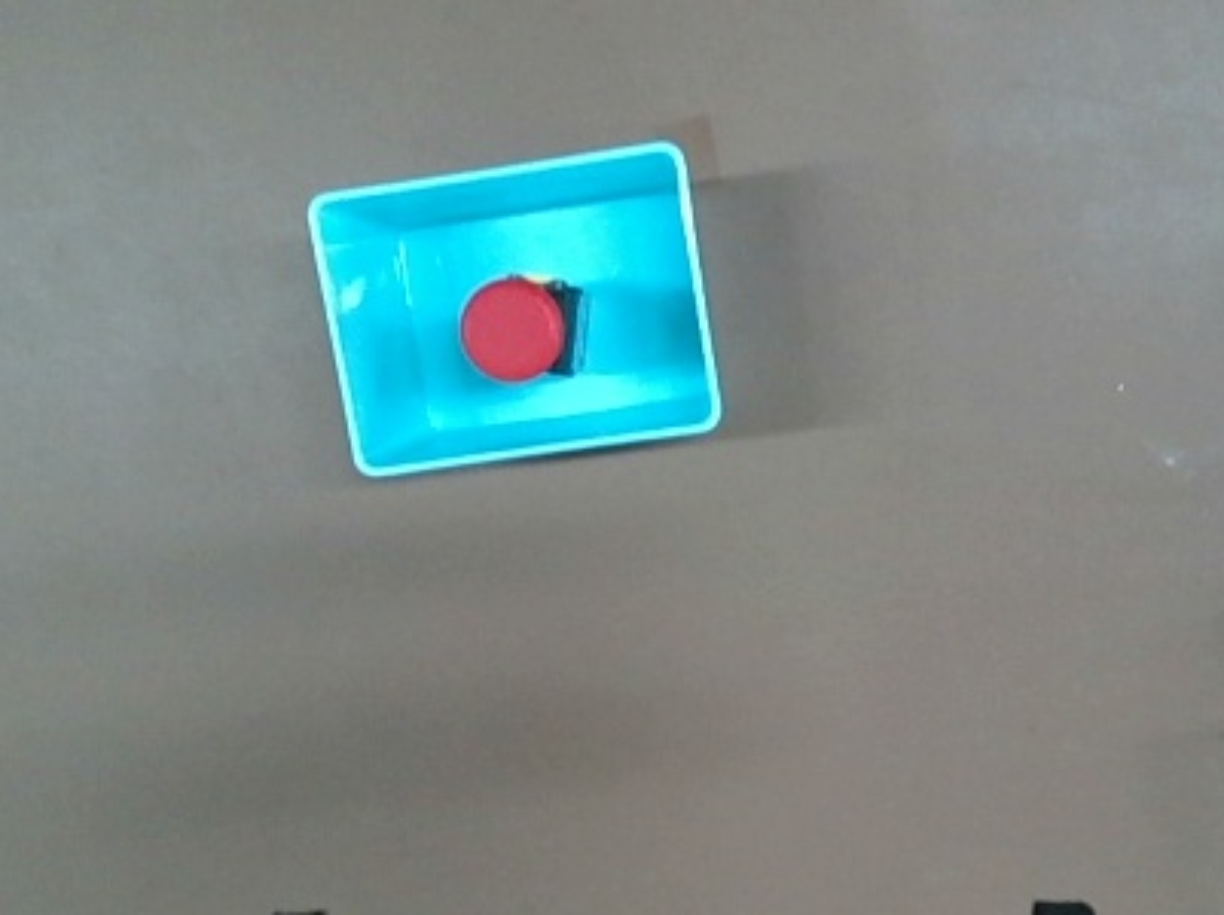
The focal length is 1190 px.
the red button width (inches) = 1.5
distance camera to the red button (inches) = 17.2
